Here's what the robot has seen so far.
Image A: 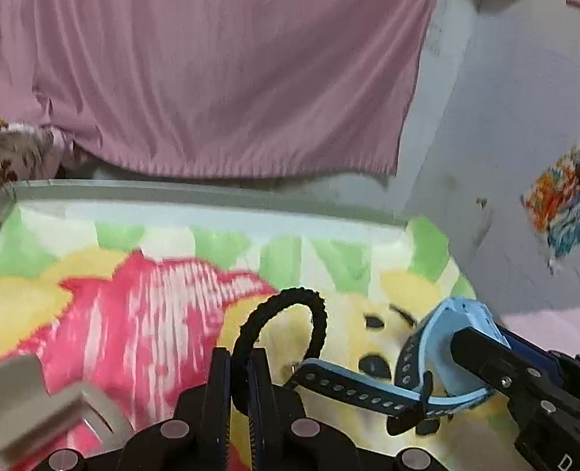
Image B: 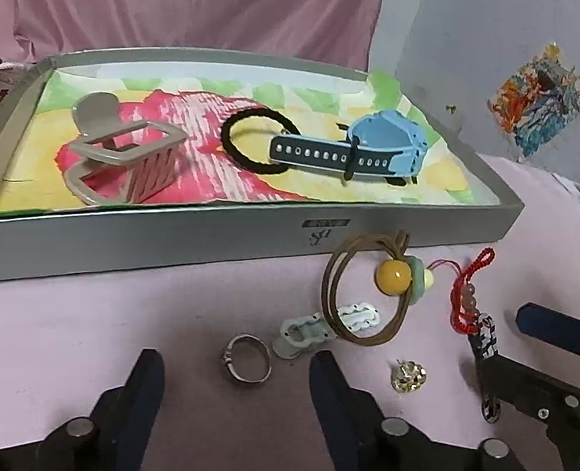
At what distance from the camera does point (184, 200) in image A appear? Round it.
Looks like 10 inches.

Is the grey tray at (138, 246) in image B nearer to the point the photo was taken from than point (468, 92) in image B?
yep

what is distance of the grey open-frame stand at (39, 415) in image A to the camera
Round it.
Around 4 inches.

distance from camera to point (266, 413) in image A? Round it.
Approximately 3 inches.

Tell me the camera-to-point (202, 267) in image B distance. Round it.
Estimated at 6 inches.

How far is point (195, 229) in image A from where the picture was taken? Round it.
Depth: 10 inches.

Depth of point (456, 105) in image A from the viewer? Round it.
Estimated at 50 inches.

